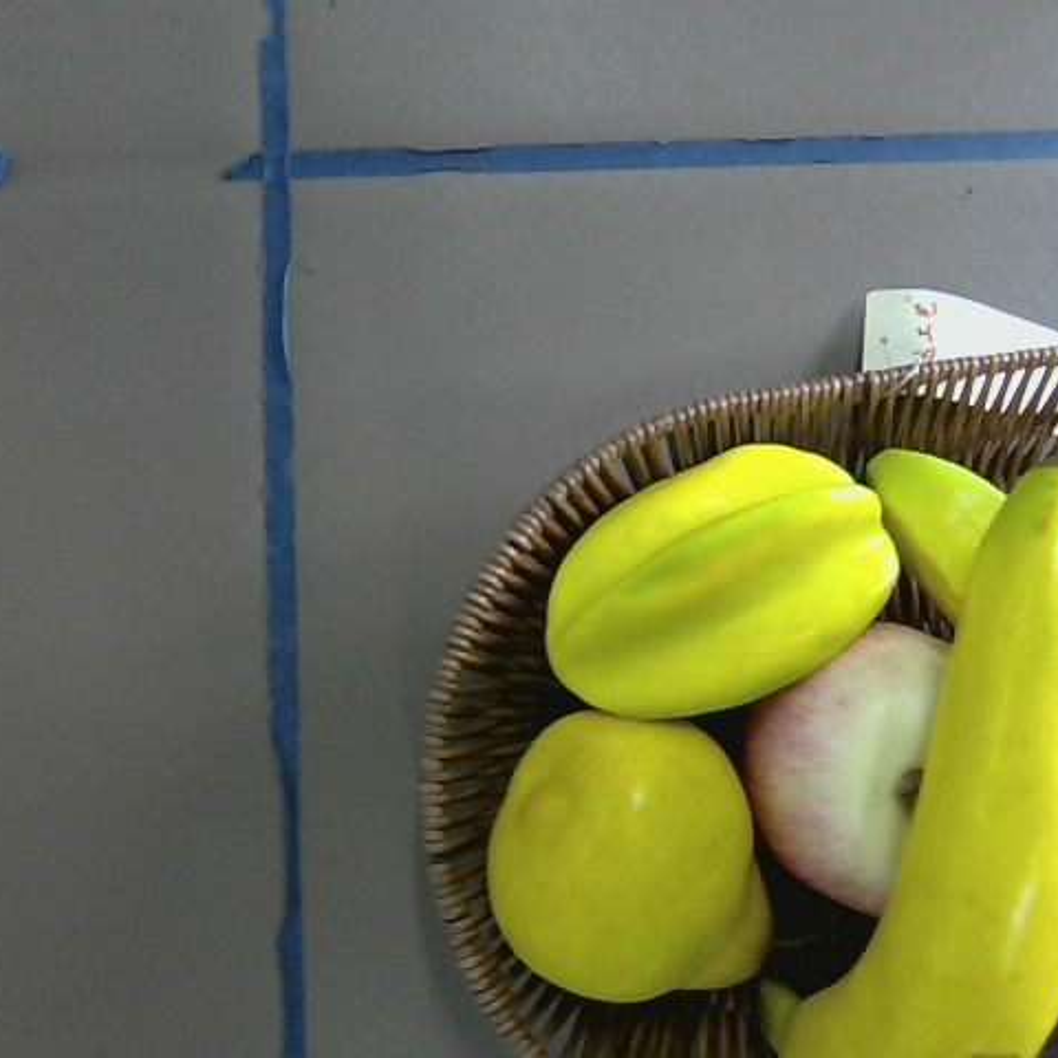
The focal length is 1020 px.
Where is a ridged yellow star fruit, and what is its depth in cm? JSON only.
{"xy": [728, 578], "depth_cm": 27.0}
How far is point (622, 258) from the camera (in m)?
0.353
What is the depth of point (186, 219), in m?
0.345
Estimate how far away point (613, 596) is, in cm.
27.1
